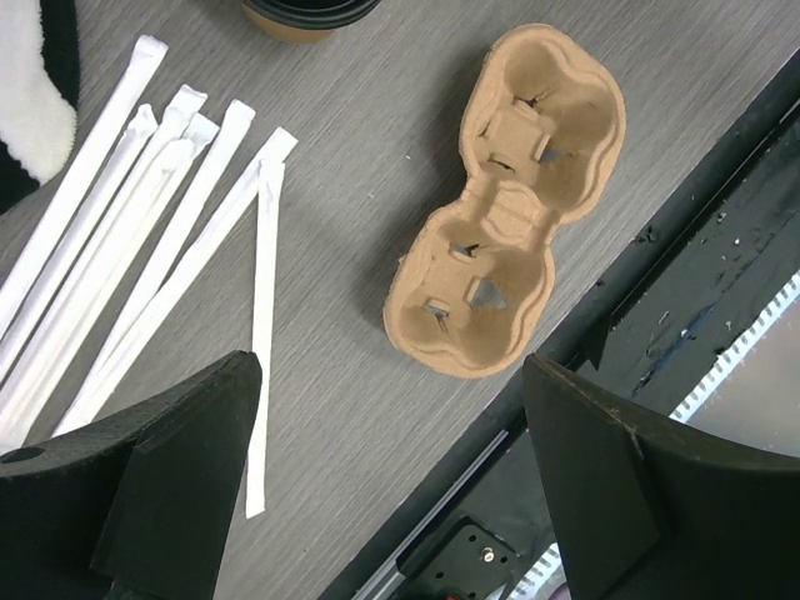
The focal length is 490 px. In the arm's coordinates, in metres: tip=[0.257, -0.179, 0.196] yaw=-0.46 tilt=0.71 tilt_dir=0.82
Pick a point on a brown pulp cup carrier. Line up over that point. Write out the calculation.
Brown pulp cup carrier: at (543, 125)
Going straight down, the gripper lands at: (326, 275)
Offset right in the picture: about 0.148 m
Offset up in the picture: about 0.098 m
Picture right, in the arm's axes = (cos(yaw), sin(yaw)) = (cos(-0.46), sin(-0.46)) = (0.896, -0.444)
Picture up, in the arm's axes = (-sin(yaw), cos(yaw)) = (0.444, 0.896)
Move = offset right * picture right + offset up * picture up = 0.148 * (0.896, -0.444) + 0.098 * (0.444, 0.896) = (0.176, 0.022) m
Target = tip + move = (0.257, -0.179) + (0.176, 0.022) = (0.433, -0.157) m
Length of the move = sqrt(0.176^2 + 0.022^2) = 0.177 m
Already lined up (within 0.02 m)? 0.177 >= 0.02, so no
